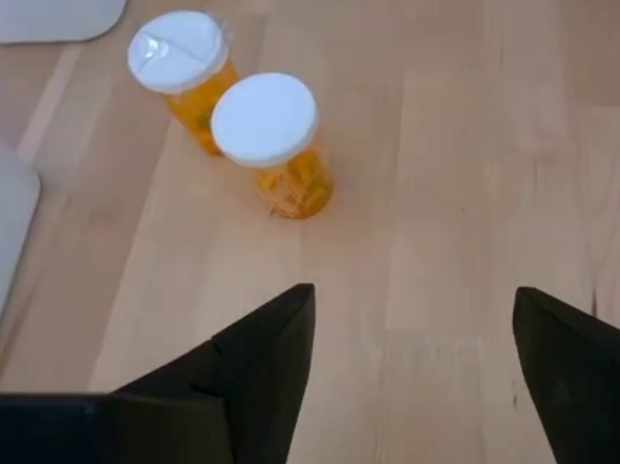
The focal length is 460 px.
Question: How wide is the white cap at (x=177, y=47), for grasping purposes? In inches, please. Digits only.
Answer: 1.8

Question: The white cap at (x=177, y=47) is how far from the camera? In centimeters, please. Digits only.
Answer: 21.5

